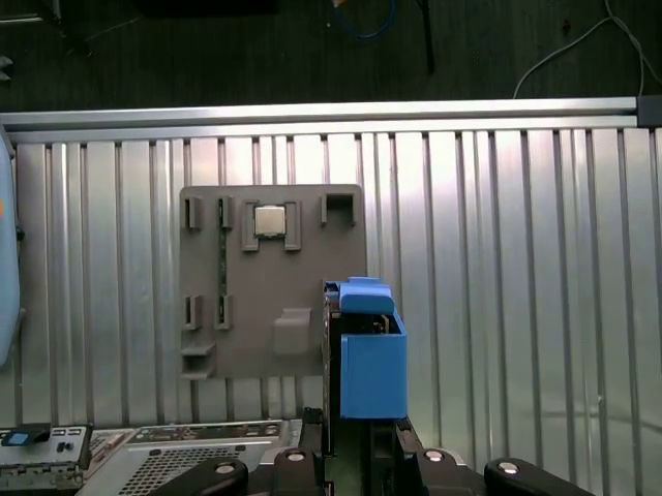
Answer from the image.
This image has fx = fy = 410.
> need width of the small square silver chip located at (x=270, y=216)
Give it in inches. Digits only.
1.3
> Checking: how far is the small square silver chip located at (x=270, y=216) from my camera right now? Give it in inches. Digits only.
17.7
